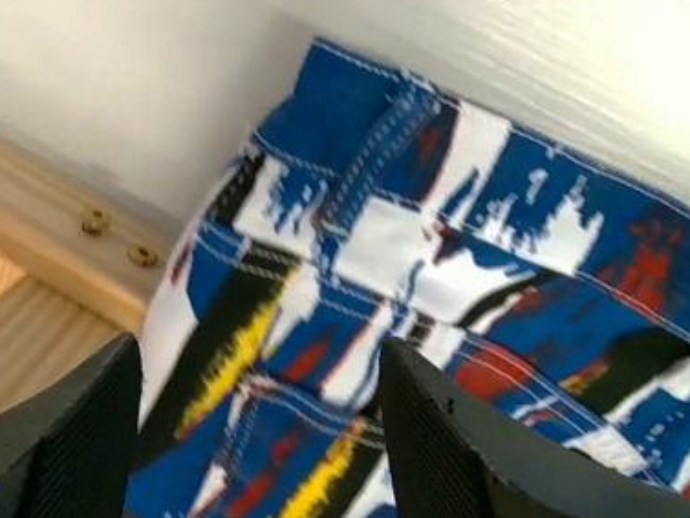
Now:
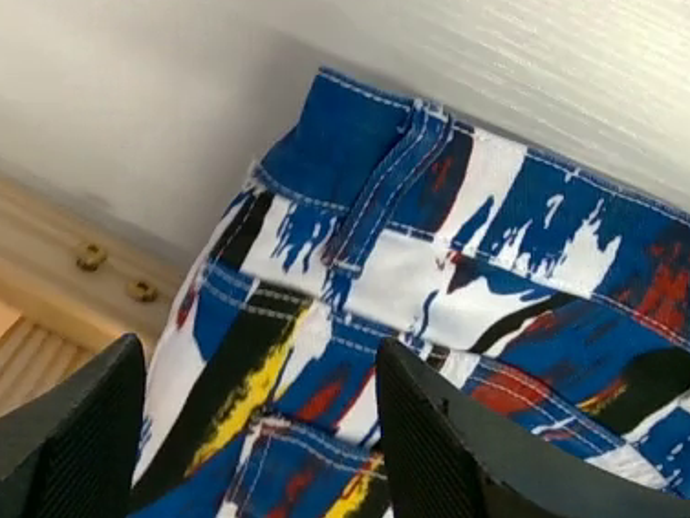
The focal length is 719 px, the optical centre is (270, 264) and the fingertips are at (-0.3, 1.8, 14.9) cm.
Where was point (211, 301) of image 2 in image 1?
[205, 257]
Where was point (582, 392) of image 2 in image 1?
[565, 370]
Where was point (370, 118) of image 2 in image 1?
[360, 85]
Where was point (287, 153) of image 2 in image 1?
[280, 118]
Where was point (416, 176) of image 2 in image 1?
[404, 145]
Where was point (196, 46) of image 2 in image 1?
[201, 23]
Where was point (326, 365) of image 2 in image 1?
[314, 326]
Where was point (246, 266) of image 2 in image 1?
[238, 223]
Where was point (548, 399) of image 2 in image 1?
[532, 378]
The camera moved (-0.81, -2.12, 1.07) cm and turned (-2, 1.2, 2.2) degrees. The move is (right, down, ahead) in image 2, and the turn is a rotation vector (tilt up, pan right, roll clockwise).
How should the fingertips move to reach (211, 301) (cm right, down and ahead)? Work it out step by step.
In image 1: (205, 257)
Lens distortion: small
Without the rotation = (205, 257) rotated by (2, -1.2, -2.2) degrees = (189, 235)
Shift in y = 235 - 301 = -66 px
Pixels from centre = 235 - 264 = -29 px
Depth = (focal length * move down - pixels from centre * move ahead) / shift = (719 * (-2.12) - (-29) * 1.07) / (-66) = (-1524.28 - (-31.03)) / (-66) = -1493.25 / (-66) = 22.6 cm
Right of the camera = (x - centre x) * depth / focal length = (211 - 270) * 22.6 / 719 = -1.9 cm
Down from the camera = (y - centre y) * depth / focal length = (301 - 264) * 22.6 / 719 = 1.2 cm
Offset = (right, down, depth) - fingertips = (-1.9, 1.2, 22.6) - (-0.3, 1.8, 14.9) = (-1.6, -0.6, 7.7) cm
Between the fingers? no
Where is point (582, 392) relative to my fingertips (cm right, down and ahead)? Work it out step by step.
In image 1: (565, 370)
Lens distortion: small
Without the rotation = (565, 370) rotated by (2, -1.2, -2.2) degrees = (550, 333)
Shift in y = 333 - 392 = -59 px
Pixels from centre = 333 - 264 = 69 px
Depth = (focal length * move down - pixels from centre * move ahead) / shift = (719 * (-2.12) - 69 * 1.07) / (-59) = (-1524.28 - 73.83) / (-59) = -1598.11 / (-59) = 27.1 cm
Right of the camera = (x - centre x) * depth / focal length = (582 - 270) * 27.1 / 719 = 11.8 cm
Down from the camera = (y - centre y) * depth / focal length = (392 - 264) * 27.1 / 719 = 4.8 cm
Offset = (right, down, depth) - fingertips = (11.8, 4.8, 27.1) - (-0.3, 1.8, 14.9) = (12.1, 3.0, 12.2) cm
Between the fingers? no
